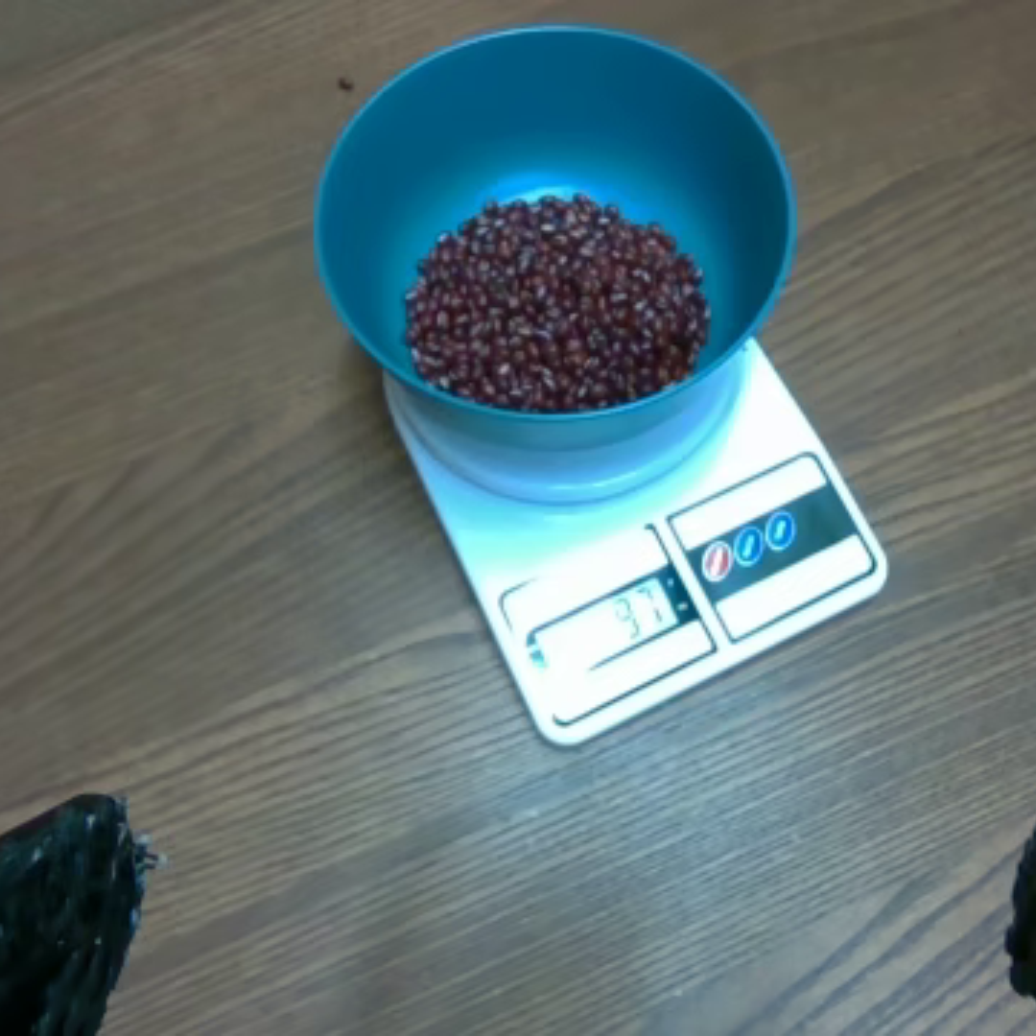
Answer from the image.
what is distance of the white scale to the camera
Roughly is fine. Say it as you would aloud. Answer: Fourteen inches.
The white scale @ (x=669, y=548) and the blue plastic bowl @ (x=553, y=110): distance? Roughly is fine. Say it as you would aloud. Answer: Seven inches.
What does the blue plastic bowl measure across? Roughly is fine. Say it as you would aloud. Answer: Six inches.
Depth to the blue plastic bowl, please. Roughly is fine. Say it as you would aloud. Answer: Fifteen inches.
